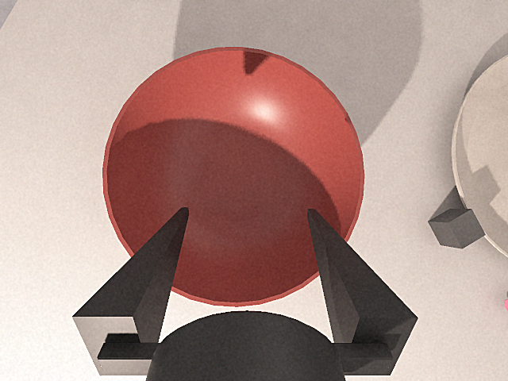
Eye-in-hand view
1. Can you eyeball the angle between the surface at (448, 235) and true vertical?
0 degrees
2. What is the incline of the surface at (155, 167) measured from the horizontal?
47 degrees
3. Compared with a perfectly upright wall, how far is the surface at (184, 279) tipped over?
17 degrees
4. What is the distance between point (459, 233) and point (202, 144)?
25.1 centimeters
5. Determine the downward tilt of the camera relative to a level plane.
84 degrees
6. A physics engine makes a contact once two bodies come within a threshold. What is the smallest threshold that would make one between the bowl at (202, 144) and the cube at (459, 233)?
10.9 centimeters
